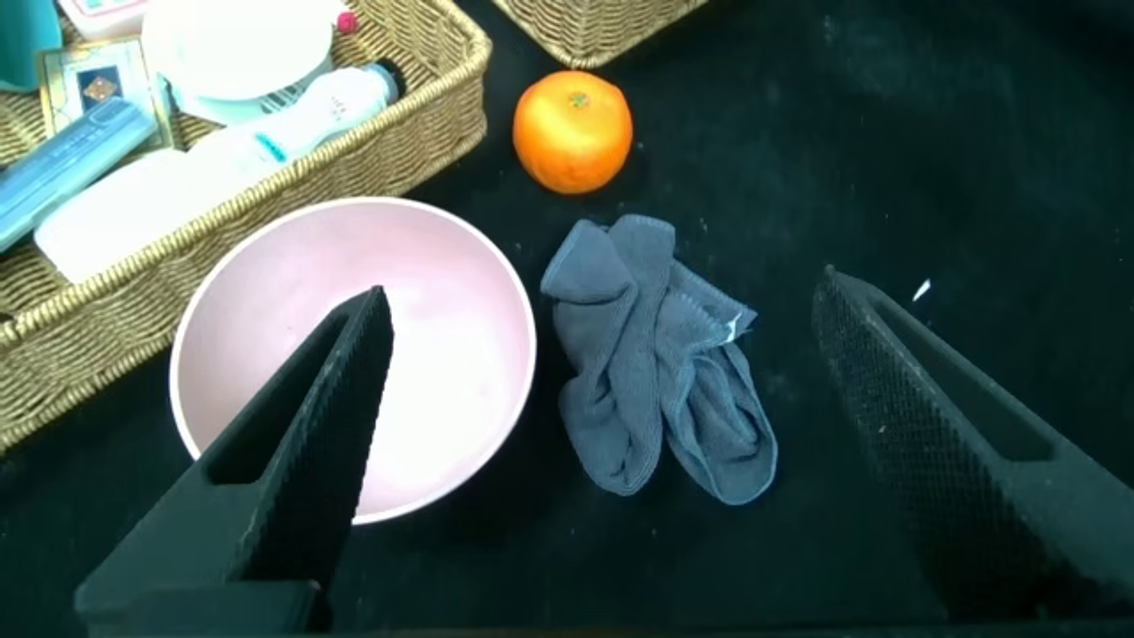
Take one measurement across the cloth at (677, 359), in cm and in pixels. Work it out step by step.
Physical size ≈ 8.5 cm
Edge pixels: (574, 376), (740, 350)
Size in pixels = √((740 - 574)² + (376 - 350)²) = 168 px
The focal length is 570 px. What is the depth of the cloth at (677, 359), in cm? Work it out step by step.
Distance = focal length · physical size / size in pixels = 570 · 8.5 / 168 = 28.8 cm
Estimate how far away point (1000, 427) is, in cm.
8.2
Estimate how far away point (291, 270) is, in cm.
27.5
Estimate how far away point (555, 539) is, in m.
0.278
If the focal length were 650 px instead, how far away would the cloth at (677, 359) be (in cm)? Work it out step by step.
Distance = focal length · physical size / size in pixels = 650 · 8.5 / 168 = 32.9 cm
